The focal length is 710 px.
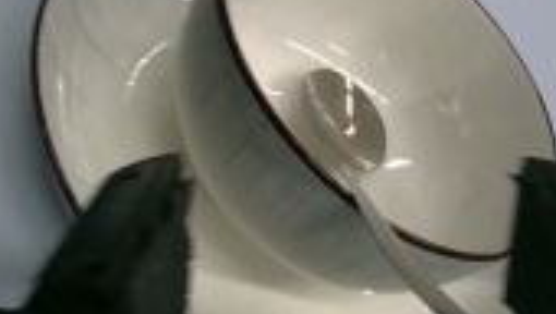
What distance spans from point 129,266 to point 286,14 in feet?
0.50

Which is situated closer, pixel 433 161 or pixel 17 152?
pixel 17 152

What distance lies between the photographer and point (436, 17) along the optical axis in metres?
0.23

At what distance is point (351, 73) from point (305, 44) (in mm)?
21

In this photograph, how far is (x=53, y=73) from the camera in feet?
0.63

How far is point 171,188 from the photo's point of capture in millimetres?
97

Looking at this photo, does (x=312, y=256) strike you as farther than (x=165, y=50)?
No

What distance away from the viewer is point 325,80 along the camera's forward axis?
0.746 ft

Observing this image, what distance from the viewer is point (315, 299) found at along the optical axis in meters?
0.21

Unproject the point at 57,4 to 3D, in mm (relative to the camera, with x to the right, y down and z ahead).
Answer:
(-61, -42, 198)

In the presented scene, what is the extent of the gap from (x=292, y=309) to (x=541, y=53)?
276 mm

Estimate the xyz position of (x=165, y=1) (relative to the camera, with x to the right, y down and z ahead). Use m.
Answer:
(-0.037, -0.051, 0.239)

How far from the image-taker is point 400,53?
240 mm

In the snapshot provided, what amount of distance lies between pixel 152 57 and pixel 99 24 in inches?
0.84

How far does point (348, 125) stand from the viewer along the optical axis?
0.23 metres

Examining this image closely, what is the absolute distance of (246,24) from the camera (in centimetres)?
20.8

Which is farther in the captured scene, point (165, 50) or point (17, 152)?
point (165, 50)
